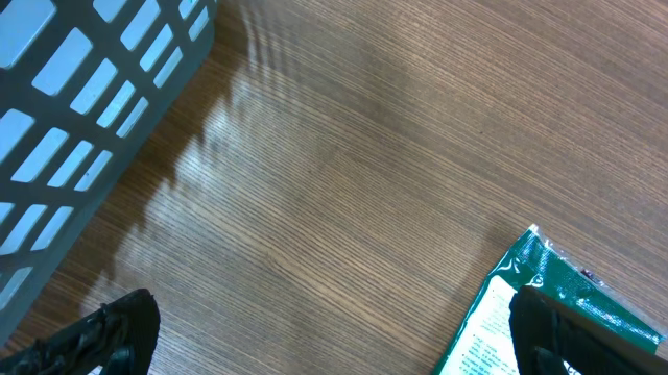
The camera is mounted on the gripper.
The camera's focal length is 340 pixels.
To be in line with the green packet @ (534, 265), the fingertips should slide 14.8 centimetres to the right.
The along-axis distance from the fingertips to the green packet @ (534, 265) works out to 12.8 centimetres.
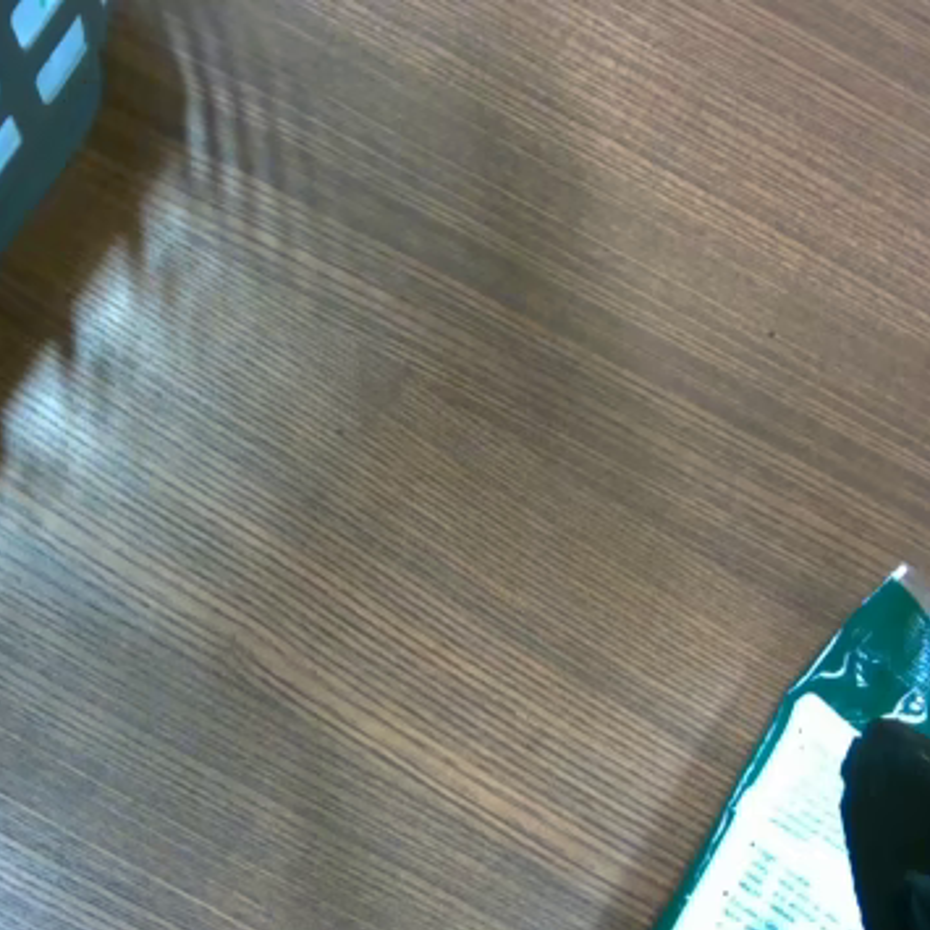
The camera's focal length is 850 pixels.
To be in line with the green packet @ (905, 669), the fingertips should slide 14.8 centimetres to the right.
The along-axis distance from the fingertips to the green packet @ (905, 669) works out to 12.8 centimetres.
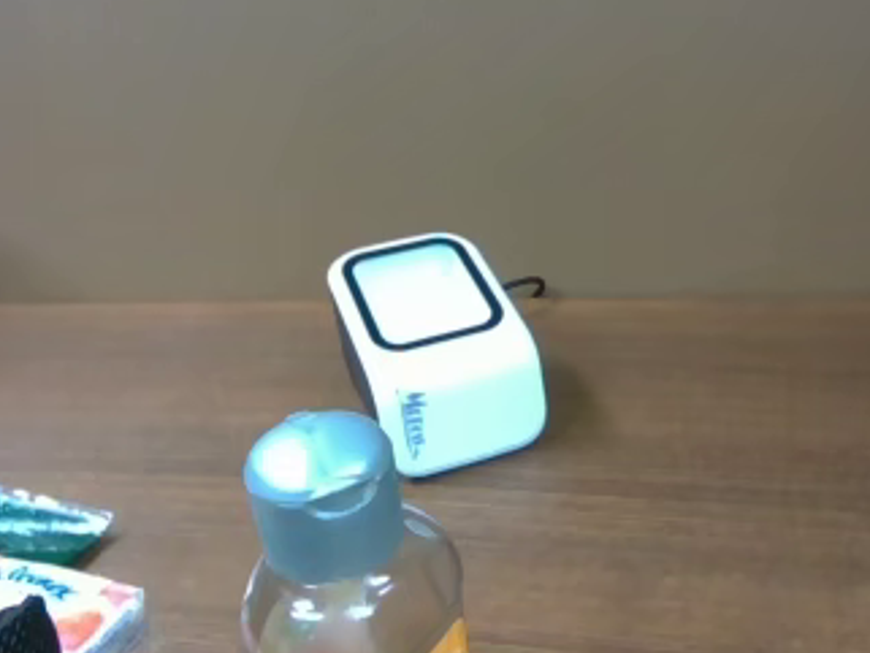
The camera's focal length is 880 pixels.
To be in line with the green packet @ (23, 524), the fingertips should slide 22.9 centimetres to the left.
The along-axis distance from the fingertips to the green packet @ (23, 524) works out to 27.9 centimetres.
